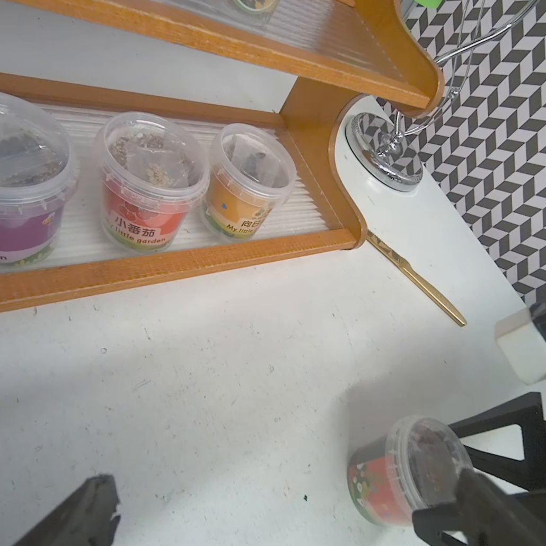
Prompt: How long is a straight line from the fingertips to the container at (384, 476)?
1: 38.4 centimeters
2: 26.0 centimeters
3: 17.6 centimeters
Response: 3

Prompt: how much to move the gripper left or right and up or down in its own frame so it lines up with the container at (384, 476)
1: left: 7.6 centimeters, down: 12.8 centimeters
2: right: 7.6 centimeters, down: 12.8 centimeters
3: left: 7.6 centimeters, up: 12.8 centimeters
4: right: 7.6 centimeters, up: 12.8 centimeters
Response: 2

